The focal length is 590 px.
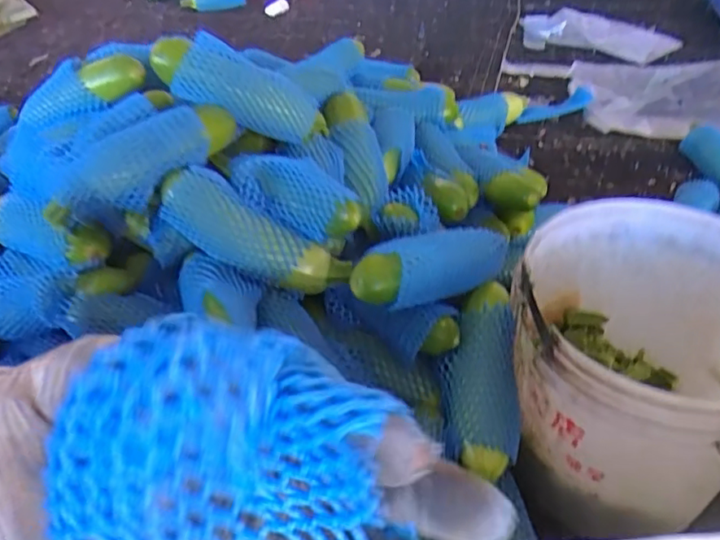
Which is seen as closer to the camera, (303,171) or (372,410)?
(372,410)

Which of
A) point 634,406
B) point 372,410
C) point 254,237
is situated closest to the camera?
point 372,410

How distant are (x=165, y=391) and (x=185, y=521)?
37mm

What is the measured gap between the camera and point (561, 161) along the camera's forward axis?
3.655 feet

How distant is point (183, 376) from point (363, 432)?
0.051 m

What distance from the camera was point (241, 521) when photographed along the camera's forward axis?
169mm

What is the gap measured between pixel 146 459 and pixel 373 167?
23.36 inches

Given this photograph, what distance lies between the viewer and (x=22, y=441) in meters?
0.177

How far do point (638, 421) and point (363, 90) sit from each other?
0.713 m

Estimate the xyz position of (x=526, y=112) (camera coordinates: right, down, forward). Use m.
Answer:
(0.348, -0.328, 1.235)

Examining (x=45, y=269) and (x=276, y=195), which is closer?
(x=276, y=195)

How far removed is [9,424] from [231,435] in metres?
0.074

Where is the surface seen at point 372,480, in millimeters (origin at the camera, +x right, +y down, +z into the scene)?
(3, 51, 144)

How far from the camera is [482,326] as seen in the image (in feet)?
1.968

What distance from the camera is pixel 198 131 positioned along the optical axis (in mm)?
612

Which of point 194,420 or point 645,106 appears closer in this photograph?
point 194,420

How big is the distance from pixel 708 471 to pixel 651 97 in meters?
0.968

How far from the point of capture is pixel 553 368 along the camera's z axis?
0.482 meters

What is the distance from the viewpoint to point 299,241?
605 millimetres

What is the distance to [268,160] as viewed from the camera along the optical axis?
623 mm

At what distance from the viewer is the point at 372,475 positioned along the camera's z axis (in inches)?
5.65

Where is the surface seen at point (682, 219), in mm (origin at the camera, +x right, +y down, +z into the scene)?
(324, -50, 596)

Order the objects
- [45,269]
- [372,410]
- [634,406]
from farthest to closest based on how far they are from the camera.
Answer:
[45,269] > [634,406] > [372,410]
